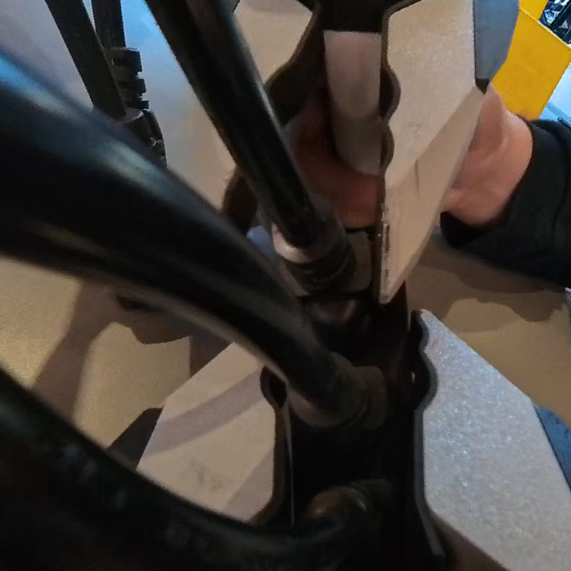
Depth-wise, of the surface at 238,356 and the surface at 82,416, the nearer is the surface at 238,356.
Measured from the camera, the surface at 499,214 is 28.0 cm away.
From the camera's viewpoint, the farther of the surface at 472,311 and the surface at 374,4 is the surface at 472,311.
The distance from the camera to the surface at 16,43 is 26.2 cm.
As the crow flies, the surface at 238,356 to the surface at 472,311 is 20.5 cm.
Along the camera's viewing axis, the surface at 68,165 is 4.3 cm out.
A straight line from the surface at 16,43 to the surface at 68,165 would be 26.3 cm long.
